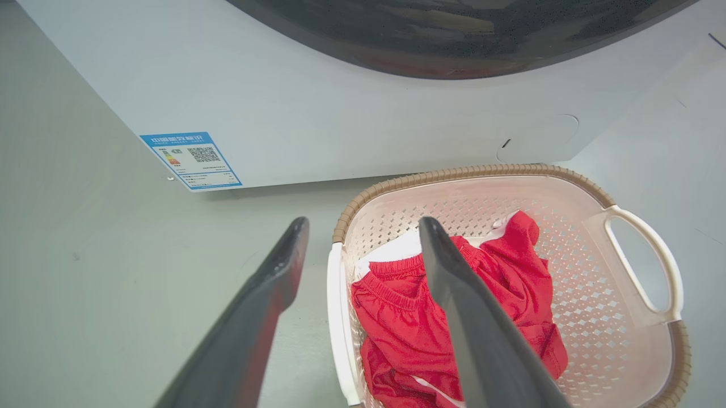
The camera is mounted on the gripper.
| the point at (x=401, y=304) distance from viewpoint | 29.9 cm |
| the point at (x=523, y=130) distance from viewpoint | 35.9 cm |
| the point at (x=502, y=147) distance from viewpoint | 38.7 cm |
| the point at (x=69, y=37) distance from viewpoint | 19.6 cm |
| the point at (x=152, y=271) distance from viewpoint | 36.5 cm |
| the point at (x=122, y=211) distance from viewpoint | 40.1 cm |
